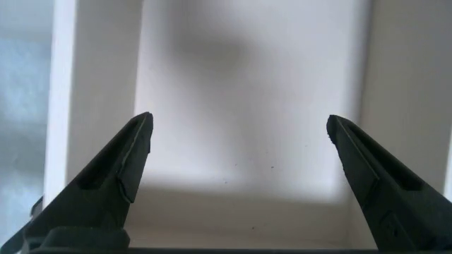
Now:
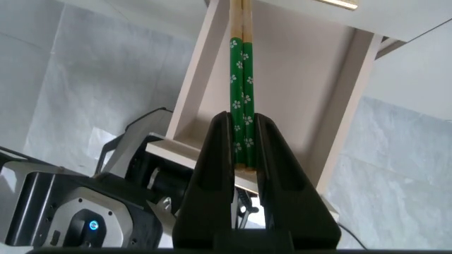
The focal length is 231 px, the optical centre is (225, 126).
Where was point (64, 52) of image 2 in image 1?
out of view
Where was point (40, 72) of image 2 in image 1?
out of view
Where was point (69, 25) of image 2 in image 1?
out of view
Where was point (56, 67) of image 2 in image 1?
out of view
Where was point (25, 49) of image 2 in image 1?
out of view
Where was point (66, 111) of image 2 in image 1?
out of view
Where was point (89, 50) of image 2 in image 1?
out of view
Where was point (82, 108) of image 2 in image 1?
out of view
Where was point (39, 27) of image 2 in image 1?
out of view
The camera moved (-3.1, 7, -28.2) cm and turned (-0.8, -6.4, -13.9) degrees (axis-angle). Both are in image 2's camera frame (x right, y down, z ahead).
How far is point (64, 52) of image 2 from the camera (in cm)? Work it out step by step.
Match in image 1: out of view, so can't triangulate
Depth ≈ 104.3 cm
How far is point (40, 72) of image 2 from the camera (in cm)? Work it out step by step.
Match in image 1: out of view, so can't triangulate
Depth ≈ 104.8 cm
